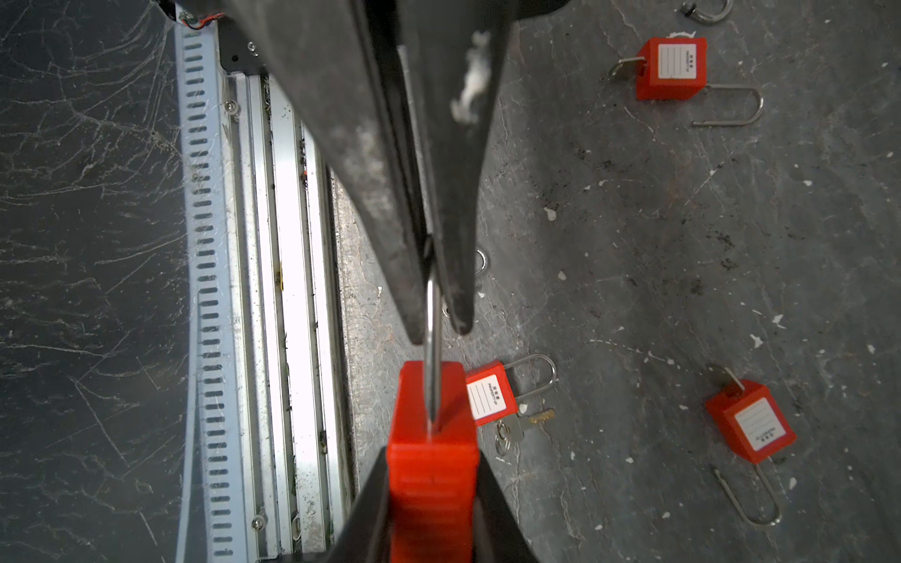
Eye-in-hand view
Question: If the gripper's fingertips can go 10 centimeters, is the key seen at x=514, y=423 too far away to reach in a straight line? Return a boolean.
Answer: true

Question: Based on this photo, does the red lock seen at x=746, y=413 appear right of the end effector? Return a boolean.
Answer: true

